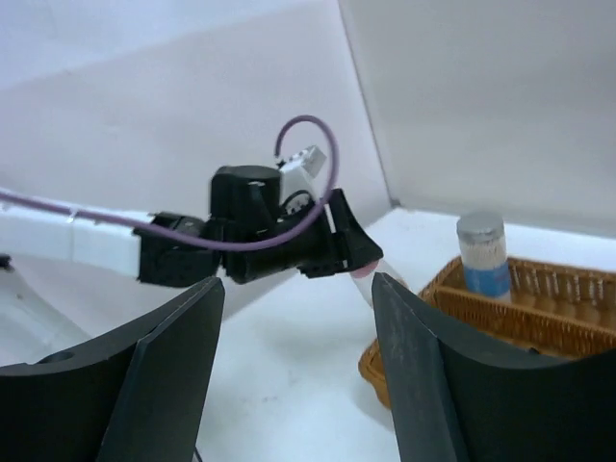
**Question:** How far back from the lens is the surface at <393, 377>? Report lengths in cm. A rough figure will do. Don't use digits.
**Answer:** Twelve centimetres

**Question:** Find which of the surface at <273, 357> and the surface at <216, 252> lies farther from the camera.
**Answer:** The surface at <273, 357>

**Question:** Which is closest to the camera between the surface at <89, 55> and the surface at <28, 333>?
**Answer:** The surface at <28, 333>

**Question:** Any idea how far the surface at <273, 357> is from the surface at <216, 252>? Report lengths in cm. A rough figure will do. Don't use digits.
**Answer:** Thirty-four centimetres

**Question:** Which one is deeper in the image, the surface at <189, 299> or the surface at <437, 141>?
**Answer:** The surface at <437, 141>

